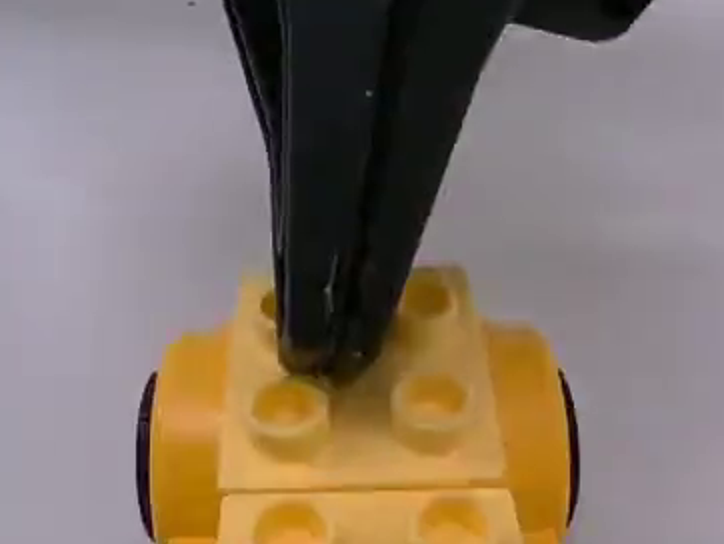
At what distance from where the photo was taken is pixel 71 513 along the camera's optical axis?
12.7cm

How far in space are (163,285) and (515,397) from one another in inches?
3.84

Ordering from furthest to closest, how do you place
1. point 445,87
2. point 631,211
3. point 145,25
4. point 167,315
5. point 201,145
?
point 145,25
point 201,145
point 631,211
point 167,315
point 445,87

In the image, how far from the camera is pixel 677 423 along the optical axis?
5.59 inches

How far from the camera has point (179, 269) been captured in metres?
0.176

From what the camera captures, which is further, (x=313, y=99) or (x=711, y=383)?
(x=711, y=383)

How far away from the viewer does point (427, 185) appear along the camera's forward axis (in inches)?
3.09

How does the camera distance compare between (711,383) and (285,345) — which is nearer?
(285,345)

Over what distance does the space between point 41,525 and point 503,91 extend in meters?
0.177

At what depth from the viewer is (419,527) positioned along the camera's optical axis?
77 mm

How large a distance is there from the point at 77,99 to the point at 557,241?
0.475ft

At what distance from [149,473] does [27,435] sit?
48 mm

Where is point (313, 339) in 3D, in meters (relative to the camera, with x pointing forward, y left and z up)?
(0.086, 0.005, -0.007)

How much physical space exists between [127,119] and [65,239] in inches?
2.17

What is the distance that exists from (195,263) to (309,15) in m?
0.114

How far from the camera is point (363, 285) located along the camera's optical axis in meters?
0.084

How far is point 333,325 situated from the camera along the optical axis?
8.5 centimetres

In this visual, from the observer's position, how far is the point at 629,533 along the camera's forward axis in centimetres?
12.4

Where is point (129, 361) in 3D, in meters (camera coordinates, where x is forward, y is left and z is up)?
(0.154, 0.046, -0.018)

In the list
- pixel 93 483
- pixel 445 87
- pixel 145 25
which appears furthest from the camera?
pixel 145 25

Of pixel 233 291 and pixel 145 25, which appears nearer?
pixel 233 291

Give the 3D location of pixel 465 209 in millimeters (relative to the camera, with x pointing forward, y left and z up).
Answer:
(194, -25, 15)

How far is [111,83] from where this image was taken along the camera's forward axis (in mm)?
243
